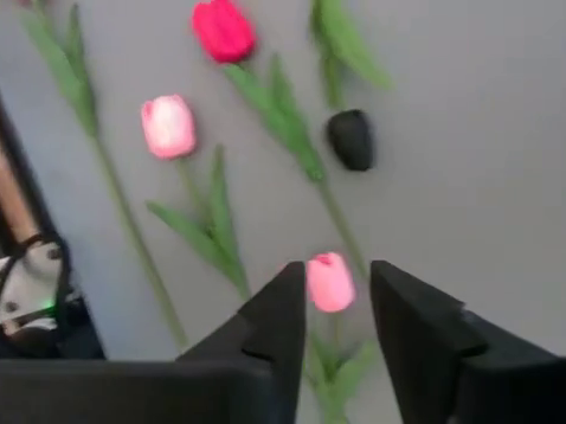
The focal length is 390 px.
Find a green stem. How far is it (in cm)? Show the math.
Position in the image: (104, 162)
Edge pixels: (92, 136), (183, 346)
Apparent size = √((183 - 92)² + (346 - 136)²) = 229 px
Actual size ≈ 19.0 cm
Distance from the camera = focal length × actual size / apparent size = 390 × 19.0 / 229 = 32.4 cm
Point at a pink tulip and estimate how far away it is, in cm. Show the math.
Position in the image: (166, 111)
Edge pixels: (162, 96), (174, 156)
Apparent size = √((174 - 162)² + (156 - 96)²) = 61 px
Actual size ≈ 4.4 cm
Distance from the camera = focal length × actual size / apparent size = 390 × 4.4 / 61 = 28.1 cm
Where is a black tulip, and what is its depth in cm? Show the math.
Position in the image: (349, 132)
Edge pixels: (350, 110), (350, 169)
Apparent size = 169 - 110 = 59 px
Actual size ≈ 4.2 cm
Distance from the camera = focal length × actual size / apparent size = 390 × 4.2 / 59 = 27.8 cm
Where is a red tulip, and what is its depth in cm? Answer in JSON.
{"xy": [223, 31], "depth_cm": 26.2}
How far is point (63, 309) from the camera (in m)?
0.288
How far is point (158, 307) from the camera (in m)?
0.327
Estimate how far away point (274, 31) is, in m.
0.285
